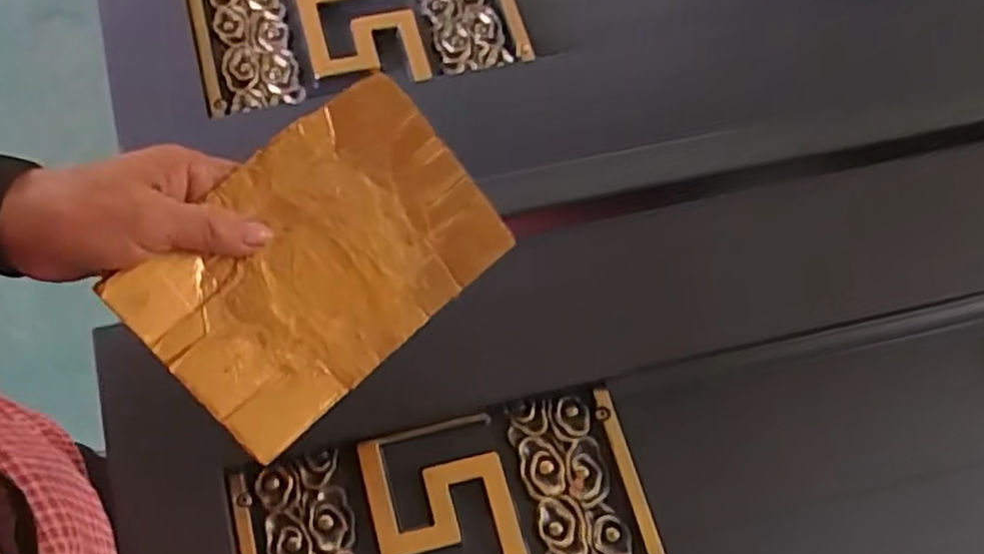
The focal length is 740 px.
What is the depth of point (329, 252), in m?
0.348
